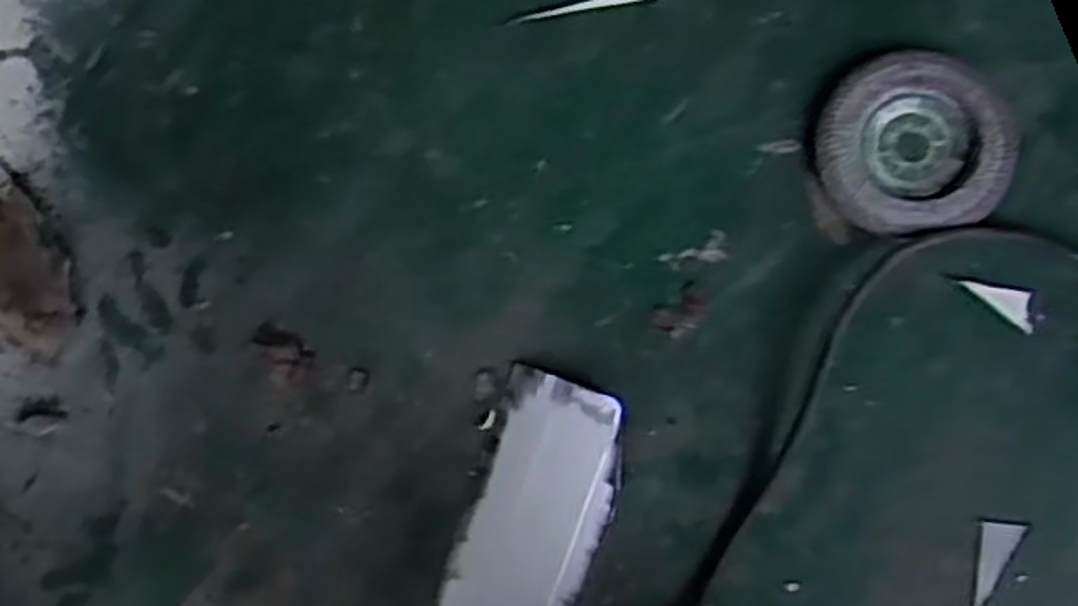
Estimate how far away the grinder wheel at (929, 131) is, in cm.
53.6
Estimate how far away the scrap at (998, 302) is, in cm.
53.1
